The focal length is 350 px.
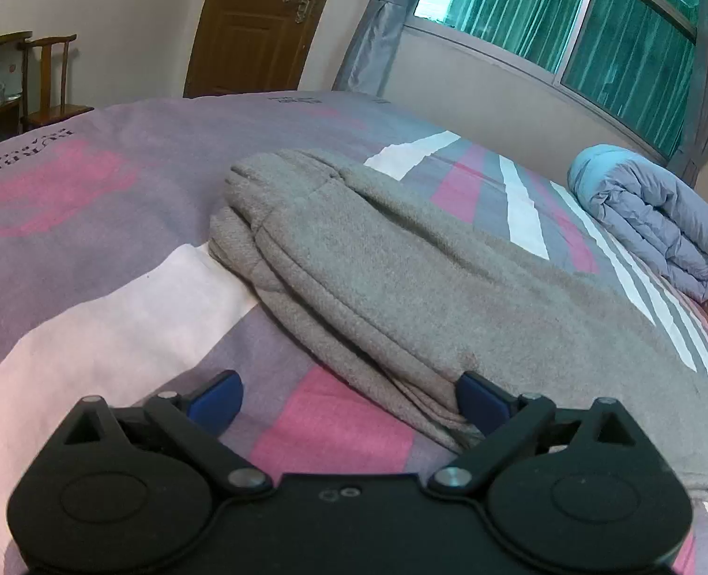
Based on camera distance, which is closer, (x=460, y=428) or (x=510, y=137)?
(x=460, y=428)

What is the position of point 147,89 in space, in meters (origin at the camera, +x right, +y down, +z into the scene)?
(-1.096, -1.060, 1.436)

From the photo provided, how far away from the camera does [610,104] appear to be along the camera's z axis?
3.988 feet

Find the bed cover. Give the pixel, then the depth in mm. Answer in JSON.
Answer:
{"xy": [101, 210], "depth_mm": 201}

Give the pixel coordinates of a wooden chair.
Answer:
(50, 79)

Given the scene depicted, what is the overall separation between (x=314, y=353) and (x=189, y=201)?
16.6cm

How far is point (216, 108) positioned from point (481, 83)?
1.285 meters

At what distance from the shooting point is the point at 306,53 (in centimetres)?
136.6

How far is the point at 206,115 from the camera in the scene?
0.434m

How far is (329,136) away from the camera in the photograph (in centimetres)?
49.0

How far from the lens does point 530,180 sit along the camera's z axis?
81.0 cm

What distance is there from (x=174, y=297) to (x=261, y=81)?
66.20 inches

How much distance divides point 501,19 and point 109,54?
1840mm

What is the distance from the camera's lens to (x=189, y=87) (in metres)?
1.544

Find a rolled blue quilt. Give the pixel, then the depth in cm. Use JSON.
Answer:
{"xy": [656, 215], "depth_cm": 66.1}

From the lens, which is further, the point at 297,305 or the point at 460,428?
the point at 297,305

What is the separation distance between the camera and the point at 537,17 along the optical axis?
3.716 ft

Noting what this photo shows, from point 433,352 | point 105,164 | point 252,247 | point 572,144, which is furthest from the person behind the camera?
point 572,144

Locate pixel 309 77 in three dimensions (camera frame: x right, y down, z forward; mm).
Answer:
(-209, -964, 1426)

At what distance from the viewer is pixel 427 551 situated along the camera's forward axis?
4.2 cm
